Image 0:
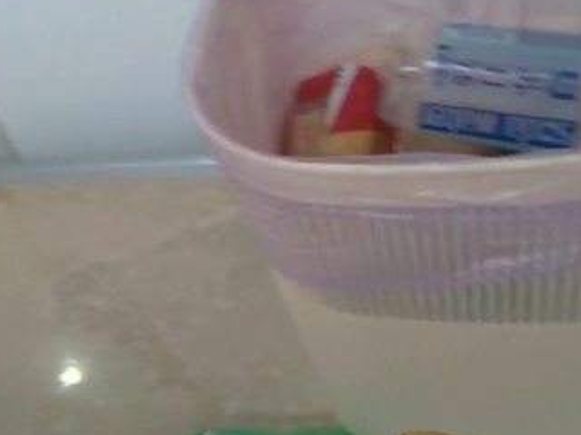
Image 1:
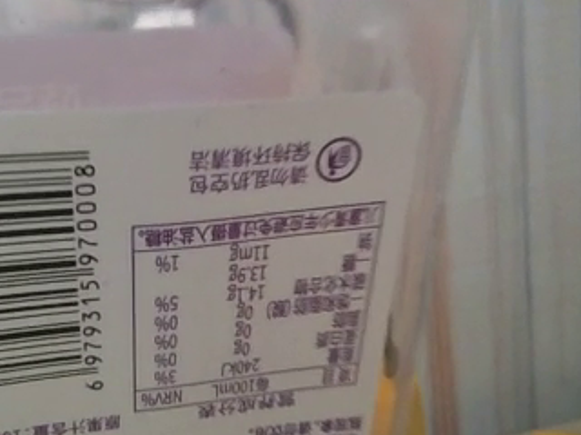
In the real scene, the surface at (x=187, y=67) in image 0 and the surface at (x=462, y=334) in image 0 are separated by 7 inches, point to point.
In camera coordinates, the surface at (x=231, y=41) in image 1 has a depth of 3 inches.
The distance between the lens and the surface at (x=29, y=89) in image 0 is 32 inches.
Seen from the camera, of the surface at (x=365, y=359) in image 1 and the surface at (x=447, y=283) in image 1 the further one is the surface at (x=447, y=283) in image 1.
